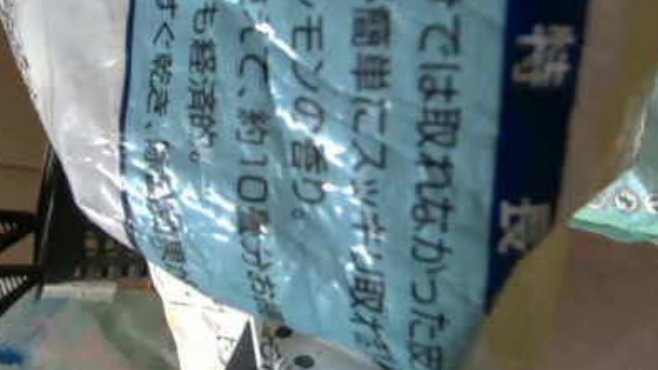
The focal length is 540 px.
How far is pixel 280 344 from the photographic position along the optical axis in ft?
0.24

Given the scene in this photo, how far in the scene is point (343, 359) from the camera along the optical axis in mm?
68

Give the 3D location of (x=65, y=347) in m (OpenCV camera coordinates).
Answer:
(-0.504, 0.311, 1.013)

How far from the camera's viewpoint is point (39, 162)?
0.87m

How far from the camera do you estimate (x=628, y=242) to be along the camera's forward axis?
32.2 cm

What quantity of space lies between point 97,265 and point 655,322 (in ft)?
1.56

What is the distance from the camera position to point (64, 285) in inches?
21.65

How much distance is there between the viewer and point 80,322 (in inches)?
39.87

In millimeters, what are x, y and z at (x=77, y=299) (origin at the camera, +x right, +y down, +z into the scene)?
(-475, 215, 997)

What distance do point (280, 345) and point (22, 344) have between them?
109.5 cm

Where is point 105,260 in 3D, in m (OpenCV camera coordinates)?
(-0.229, 0.078, 0.544)

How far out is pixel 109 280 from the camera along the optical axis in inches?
21.89

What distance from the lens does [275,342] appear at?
0.07m

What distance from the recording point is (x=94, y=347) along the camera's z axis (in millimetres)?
1039
